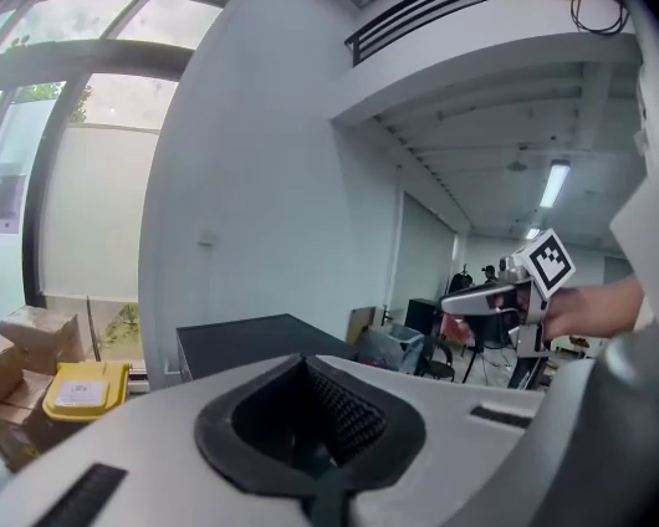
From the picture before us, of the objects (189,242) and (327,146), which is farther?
(327,146)

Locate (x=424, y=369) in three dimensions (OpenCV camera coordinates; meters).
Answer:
(1.117, 1.202, 1.909)

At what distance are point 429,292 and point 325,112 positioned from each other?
3.810 meters

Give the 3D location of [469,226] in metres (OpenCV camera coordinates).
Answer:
(4.151, -1.070, 4.970)

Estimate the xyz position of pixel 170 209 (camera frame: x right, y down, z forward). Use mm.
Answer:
(-870, -310, 804)

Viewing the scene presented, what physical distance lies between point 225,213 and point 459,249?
589.3cm

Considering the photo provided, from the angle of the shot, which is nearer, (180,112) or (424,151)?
(180,112)

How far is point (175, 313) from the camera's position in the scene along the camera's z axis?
2.862 feet

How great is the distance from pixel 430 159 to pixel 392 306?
7.124ft

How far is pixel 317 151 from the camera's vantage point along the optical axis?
4.635 feet

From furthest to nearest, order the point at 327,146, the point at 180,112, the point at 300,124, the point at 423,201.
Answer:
1. the point at 423,201
2. the point at 327,146
3. the point at 300,124
4. the point at 180,112

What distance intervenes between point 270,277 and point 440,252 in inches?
161.13

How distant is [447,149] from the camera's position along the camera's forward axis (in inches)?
77.51

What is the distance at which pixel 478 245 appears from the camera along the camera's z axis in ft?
15.953

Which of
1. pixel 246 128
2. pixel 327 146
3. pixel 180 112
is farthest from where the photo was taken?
pixel 327 146

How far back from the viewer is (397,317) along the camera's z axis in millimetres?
2951

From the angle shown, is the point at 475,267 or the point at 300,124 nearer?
the point at 300,124

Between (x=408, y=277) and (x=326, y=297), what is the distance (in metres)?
1.904

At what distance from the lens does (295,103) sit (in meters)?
1.214

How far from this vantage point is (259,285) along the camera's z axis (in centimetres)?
122.2

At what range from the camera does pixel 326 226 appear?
155.6cm

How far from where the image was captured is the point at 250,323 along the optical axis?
0.836 m

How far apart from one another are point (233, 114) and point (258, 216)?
2.371 feet
